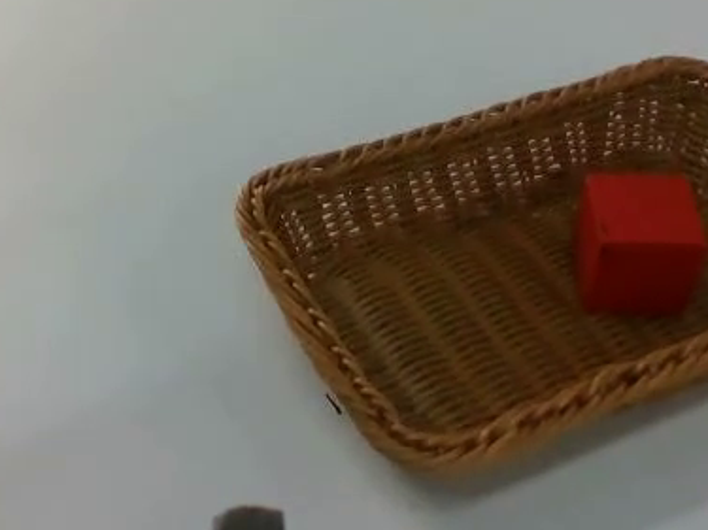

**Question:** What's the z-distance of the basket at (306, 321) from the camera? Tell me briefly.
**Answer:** 19.8 inches from the camera.

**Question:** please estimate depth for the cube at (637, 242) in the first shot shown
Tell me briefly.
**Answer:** About 21.3 inches from the camera.

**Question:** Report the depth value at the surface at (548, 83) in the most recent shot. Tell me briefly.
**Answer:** Roughly 29.2 inches from the viewpoint.

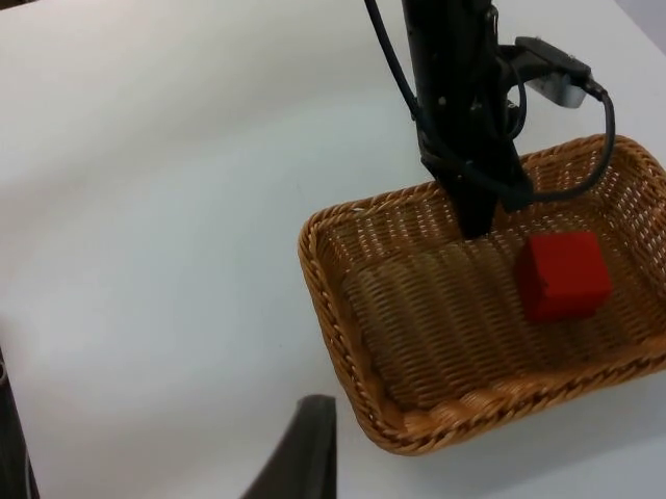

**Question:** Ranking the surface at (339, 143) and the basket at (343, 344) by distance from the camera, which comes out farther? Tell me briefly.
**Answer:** That's the surface at (339, 143).

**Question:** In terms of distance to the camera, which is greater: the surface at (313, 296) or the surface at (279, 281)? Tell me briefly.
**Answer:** Looks like the surface at (279, 281).

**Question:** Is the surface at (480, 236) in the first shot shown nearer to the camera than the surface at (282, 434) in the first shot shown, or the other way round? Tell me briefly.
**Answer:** Closer: the surface at (282, 434) in the first shot shown

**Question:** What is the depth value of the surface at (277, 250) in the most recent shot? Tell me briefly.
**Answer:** 21.0 inches.

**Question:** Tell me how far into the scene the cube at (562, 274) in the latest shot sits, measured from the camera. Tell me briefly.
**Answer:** Roughly 18.1 inches.

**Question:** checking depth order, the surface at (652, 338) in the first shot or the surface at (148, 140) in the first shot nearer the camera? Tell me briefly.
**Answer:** The surface at (652, 338) in the first shot is in front.

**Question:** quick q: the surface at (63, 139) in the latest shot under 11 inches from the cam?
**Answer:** no

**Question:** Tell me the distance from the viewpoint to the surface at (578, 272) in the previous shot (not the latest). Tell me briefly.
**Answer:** 22.9 inches from the camera.

